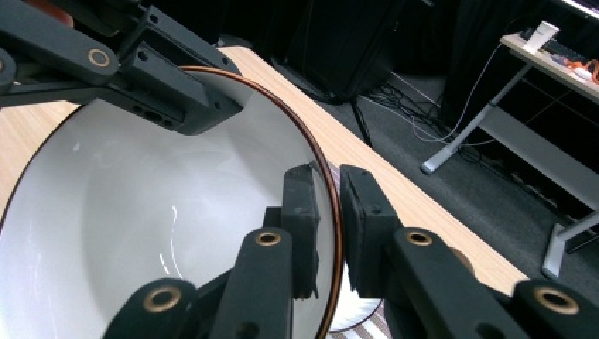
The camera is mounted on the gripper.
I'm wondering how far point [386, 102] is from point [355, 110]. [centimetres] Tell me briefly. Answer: As the crow flies, point [355, 110] to point [386, 102] is 40.1 centimetres.
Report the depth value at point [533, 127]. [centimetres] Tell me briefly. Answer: The range from the camera to point [533, 127] is 166.6 centimetres.
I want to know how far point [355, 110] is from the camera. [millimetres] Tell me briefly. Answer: Point [355, 110] is at a depth of 1879 millimetres.
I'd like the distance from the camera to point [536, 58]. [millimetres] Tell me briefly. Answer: The distance between the lens and point [536, 58] is 1214 millimetres.
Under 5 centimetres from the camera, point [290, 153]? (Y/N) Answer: N
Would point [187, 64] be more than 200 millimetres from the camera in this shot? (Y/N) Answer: N
